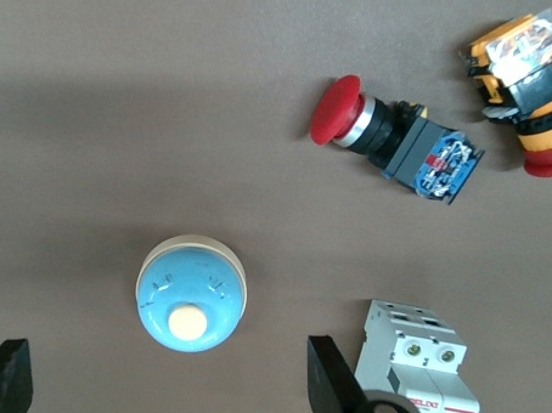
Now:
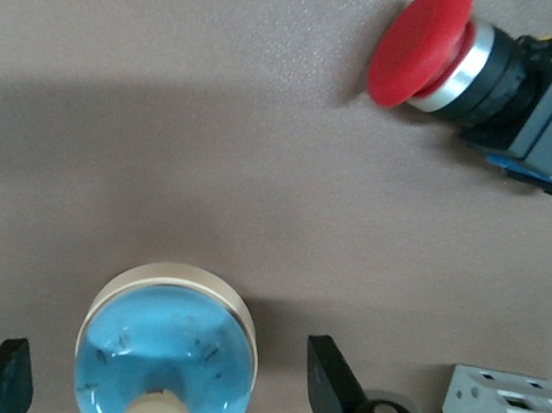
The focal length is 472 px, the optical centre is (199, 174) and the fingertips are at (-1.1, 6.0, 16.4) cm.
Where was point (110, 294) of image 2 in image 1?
[160, 251]
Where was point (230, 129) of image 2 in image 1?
[230, 153]
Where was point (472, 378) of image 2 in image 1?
[379, 306]
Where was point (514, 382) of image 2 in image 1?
[406, 309]
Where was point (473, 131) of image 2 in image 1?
[373, 157]
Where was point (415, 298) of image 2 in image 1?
[344, 256]
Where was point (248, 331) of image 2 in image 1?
[240, 274]
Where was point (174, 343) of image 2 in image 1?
[197, 279]
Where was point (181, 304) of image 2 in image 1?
[202, 258]
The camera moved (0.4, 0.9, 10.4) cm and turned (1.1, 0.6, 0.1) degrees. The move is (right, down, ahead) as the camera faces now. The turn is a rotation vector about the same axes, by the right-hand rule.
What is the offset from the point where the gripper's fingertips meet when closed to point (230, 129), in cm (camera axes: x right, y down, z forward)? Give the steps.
In image 1: (230, 153)
Lens distortion: small
Corrected for the turn = (230, 153) rotated by (-1.1, -0.6, -0.1) degrees = (225, 162)
Disparity in y = 162 - 129 = 33 px
Pixels from centre = 162 - 174 = -12 px
Depth = (focal length * move down - pixels from centre * move ahead) / disparity = (472 * 0.9 - (-12) * 10.4) / 33 = (424.8 - (-124.8)) / 33 = 549.6 / 33 = 16.7 cm
Right of the camera = (x - centre x) * depth / focal length = (230 - 199) * 16.7 / 472 = 1.1 cm
Down from the camera = (y - centre y) * depth / focal length = (129 - 174) * 16.7 / 472 = -1.6 cm
Offset = (right, down, depth) - fingertips = (1.1, -1.6, 16.7) - (-1.1, 6.0, 16.4) = (2.2, -7.6, 0.3) cm
Between the fingers? no
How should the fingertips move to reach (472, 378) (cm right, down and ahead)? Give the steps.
In image 1: (379, 306)
Lens distortion: small
Corrected for the turn = (379, 306) rotated by (-1.1, -0.6, -0.1) degrees = (375, 315)
Disparity in x = 375 - 472 = -97 px
Pixels from centre = 375 - 199 = 176 px
Depth = (focal length * move right - pixels from centre * move ahead) / disparity = (472 * 0.4 - 176 * 10.4) / (-97) = (188.8 - 1830.4) / (-97) = -1641.6 / (-97) = 16.9 cm
Right of the camera ≈ 9.9 cm
Down from the camera ≈ 7.4 cm
Offset = (right, down, depth) - fingertips = (9.9, 7.4, 16.9) - (-1.1, 6.0, 16.4) = (11.0, 1.4, 0.5) cm
Between the fingers? no
